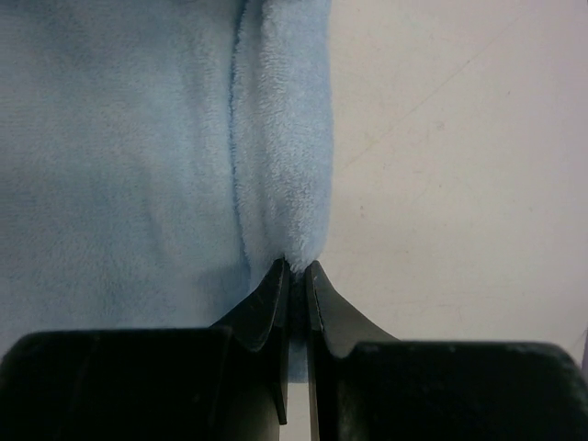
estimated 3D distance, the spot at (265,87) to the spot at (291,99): 1 cm
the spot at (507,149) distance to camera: 27 cm
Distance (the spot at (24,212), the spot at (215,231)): 7 cm
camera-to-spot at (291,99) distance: 13 cm
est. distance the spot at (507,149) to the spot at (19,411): 31 cm
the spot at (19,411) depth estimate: 3 cm
